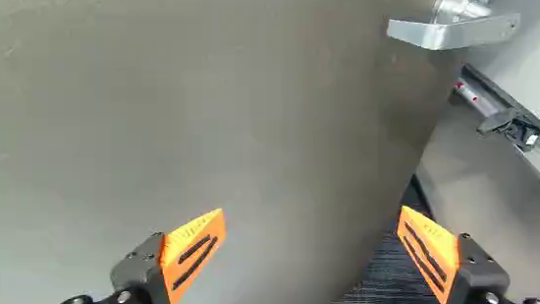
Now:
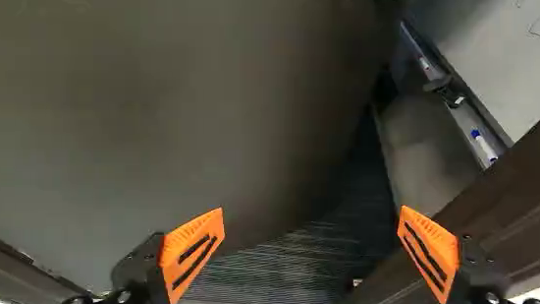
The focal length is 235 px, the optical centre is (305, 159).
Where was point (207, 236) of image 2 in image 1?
on the gripper
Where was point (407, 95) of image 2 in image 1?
[444, 123]
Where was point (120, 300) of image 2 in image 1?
on the gripper
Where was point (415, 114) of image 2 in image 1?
[459, 145]
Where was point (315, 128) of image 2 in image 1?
[355, 208]
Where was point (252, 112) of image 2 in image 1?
[274, 215]
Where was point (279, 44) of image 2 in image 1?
[303, 136]
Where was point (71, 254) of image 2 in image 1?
out of view
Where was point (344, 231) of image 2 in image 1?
[394, 300]
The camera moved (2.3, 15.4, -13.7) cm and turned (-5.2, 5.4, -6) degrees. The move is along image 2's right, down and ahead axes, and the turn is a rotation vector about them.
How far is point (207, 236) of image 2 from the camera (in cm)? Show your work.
Match in image 1: it moves with the camera, so can't triangulate
Depth ≈ 16.2 cm
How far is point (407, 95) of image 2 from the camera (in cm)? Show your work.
Match in image 1: (444, 123)
Lens distortion: small
Without the rotation = (444, 123) rotated by (5.2, -5.4, 6) degrees = (421, 116)
Parallax in y = 116 − 95 = 21 px
Pixels from centre = 116 − 159 = -43 px
Depth = (focal length × move down − pixels from centre × move ahead) ÷ parallax = (235 × 15.4 − (-43) × (-13.7)) ÷ 21 = (3619 − 589.1) ÷ 21 = 3029.9 ÷ 21 = 144.3 cm
